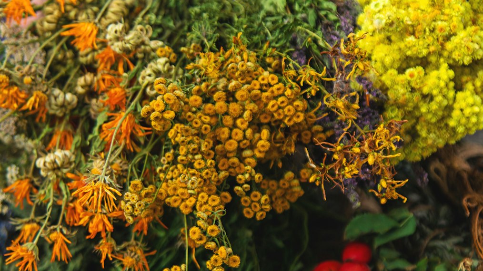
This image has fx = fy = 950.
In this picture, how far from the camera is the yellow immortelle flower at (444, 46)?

24.9 in

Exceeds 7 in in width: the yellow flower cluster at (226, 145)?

no

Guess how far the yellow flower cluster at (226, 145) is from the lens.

24.4 in

